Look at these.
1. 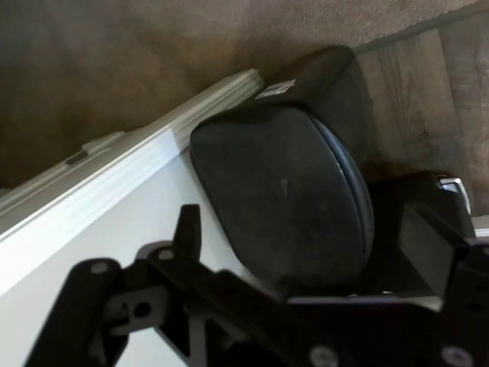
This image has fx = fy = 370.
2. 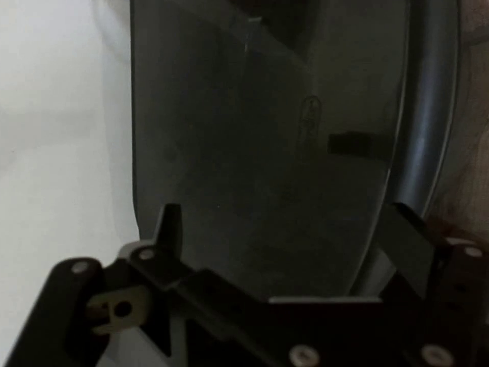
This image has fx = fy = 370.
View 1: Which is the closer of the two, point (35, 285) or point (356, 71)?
It's point (35, 285).
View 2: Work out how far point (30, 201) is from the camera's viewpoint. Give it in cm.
About 40.7 centimetres from the camera.
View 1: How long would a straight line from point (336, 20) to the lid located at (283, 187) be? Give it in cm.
That's roughly 70.6 centimetres.
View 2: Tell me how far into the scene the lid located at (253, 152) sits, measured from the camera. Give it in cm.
Close to 28.2 centimetres.
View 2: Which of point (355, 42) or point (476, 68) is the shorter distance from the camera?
It looks like point (355, 42) is nearer.
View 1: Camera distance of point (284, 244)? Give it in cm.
Estimated at 70.9 centimetres.
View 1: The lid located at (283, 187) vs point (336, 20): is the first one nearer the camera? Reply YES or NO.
YES
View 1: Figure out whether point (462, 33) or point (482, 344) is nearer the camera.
Point (482, 344) is nearer.
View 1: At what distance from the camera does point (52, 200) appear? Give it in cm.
58.3 centimetres or so.
